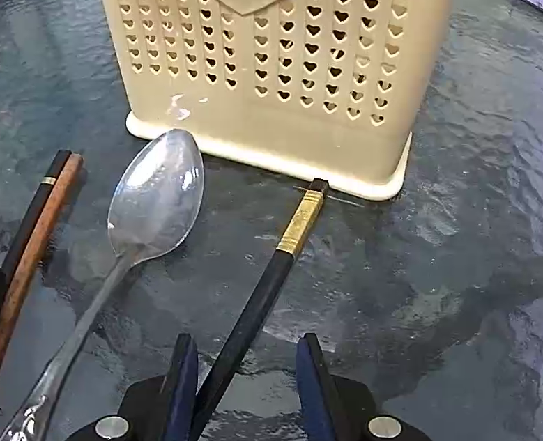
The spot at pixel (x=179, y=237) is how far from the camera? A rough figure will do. Seen from the camera, the spot at pixel (x=179, y=237) lies at a depth of 15 cm.
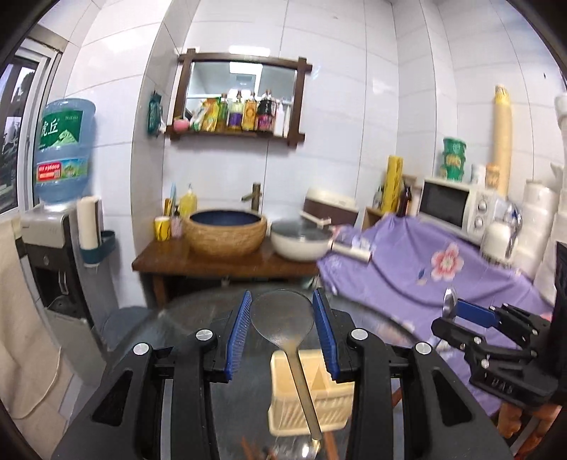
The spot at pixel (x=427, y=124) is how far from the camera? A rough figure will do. Seen from the camera, the spot at pixel (x=427, y=124) lies at a depth of 96 cm.
